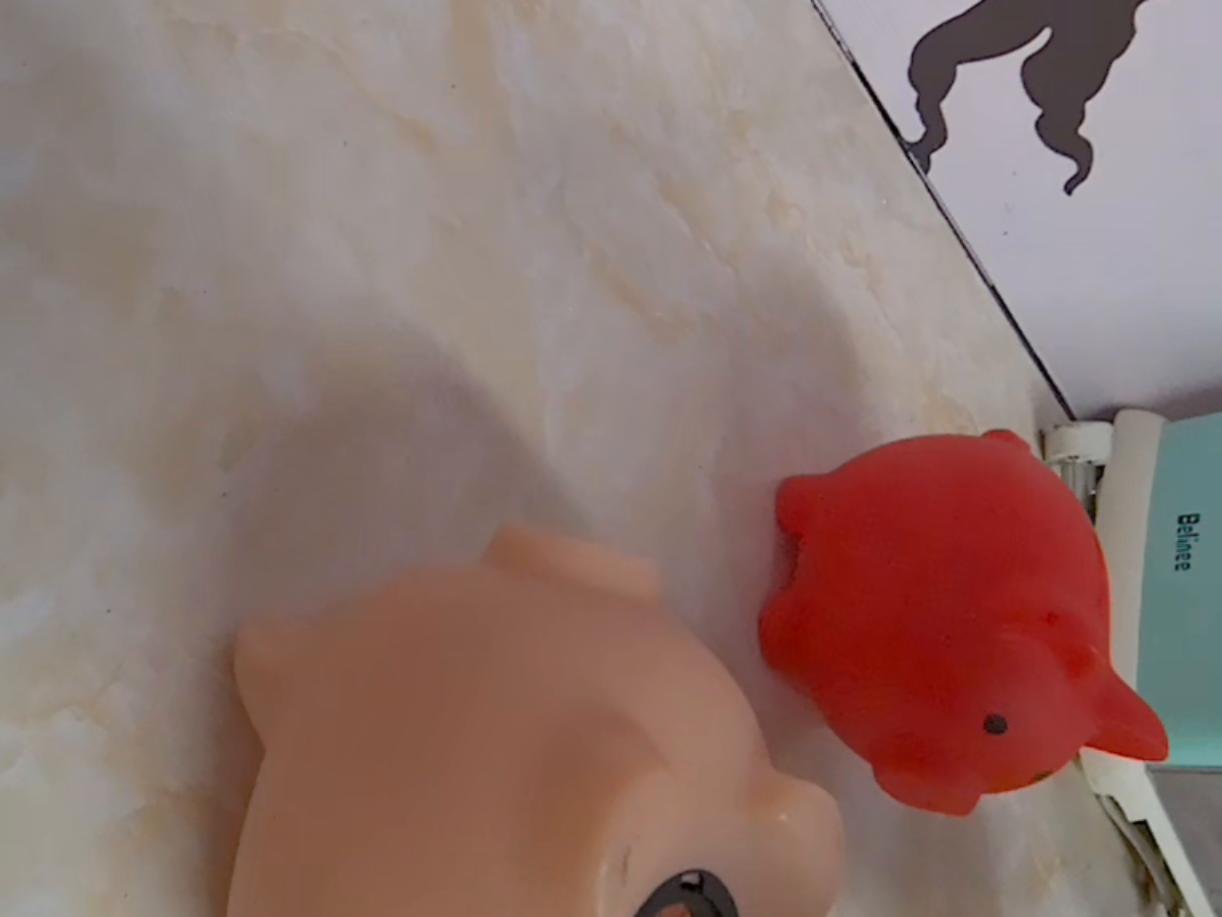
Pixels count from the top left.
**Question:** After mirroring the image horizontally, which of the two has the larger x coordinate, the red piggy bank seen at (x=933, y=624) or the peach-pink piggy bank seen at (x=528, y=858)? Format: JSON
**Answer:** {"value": "the peach-pink piggy bank"}

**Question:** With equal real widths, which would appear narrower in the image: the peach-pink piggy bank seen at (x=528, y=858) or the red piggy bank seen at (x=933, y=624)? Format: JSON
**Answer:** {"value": "the red piggy bank"}

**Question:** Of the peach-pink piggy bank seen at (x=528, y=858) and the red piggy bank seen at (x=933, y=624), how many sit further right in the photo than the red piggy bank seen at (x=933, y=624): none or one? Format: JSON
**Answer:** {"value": "none"}

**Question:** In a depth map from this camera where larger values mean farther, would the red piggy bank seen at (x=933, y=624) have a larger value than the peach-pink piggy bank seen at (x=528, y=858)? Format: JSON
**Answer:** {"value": "yes"}

